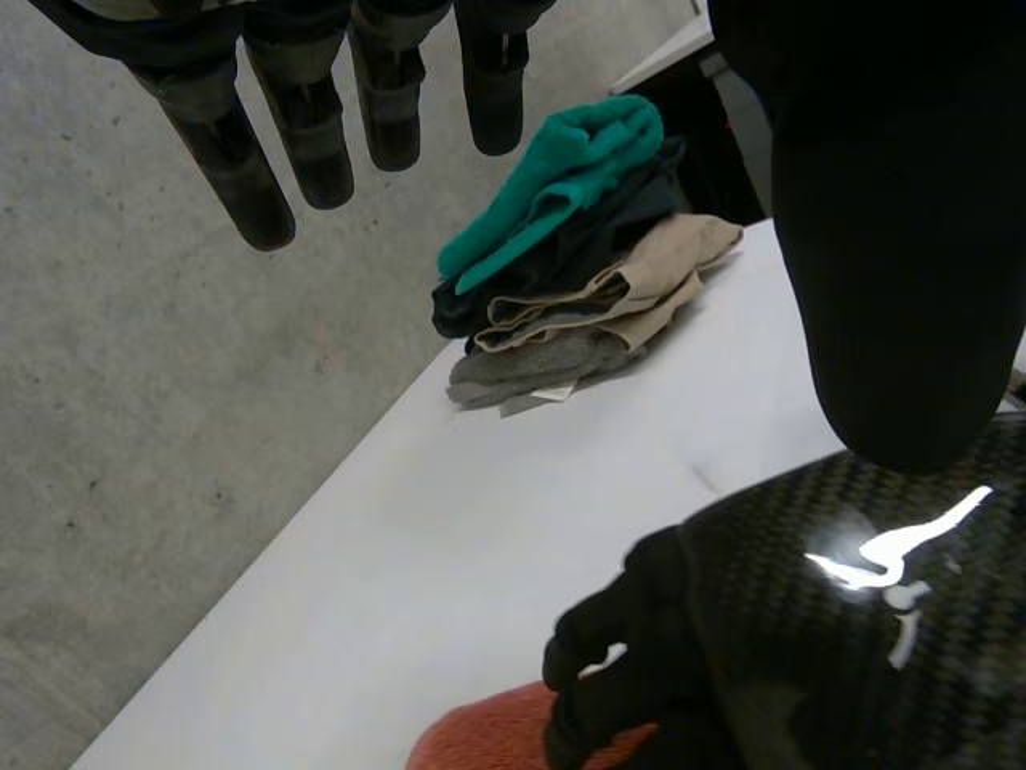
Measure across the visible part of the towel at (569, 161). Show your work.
True size ≈ 23.3 cm
Edge pixels: (438, 261), (648, 103)
Apparent size = √((648 - 438)² + (261 - 103)²) = 263 px
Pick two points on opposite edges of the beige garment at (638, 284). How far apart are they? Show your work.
True size ≈ 26.8 cm
Edge pixels: (499, 350), (741, 237)
Apparent size = √((741 - 499)² + (350 - 237)²) = 267 px
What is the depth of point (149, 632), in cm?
59.1
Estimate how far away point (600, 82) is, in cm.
162.0
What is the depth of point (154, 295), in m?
0.65
